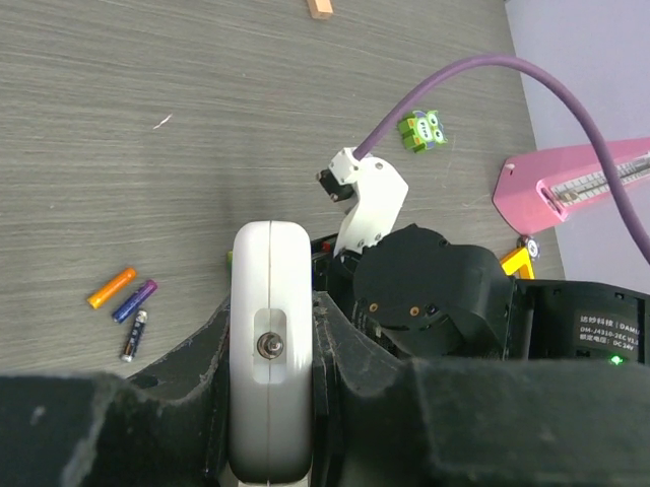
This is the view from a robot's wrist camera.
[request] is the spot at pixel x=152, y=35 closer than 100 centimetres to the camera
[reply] yes
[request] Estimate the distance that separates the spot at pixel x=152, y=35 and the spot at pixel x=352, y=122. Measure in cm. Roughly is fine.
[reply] Around 25 centimetres.
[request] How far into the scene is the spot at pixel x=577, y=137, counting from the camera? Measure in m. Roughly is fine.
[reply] Around 0.80 metres.
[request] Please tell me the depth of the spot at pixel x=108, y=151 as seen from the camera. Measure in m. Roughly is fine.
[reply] The depth is 0.37 metres.
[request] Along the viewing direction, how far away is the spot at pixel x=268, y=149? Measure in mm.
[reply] Around 467 millimetres.
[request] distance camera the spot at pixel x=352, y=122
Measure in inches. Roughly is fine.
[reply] 22 inches, roughly.
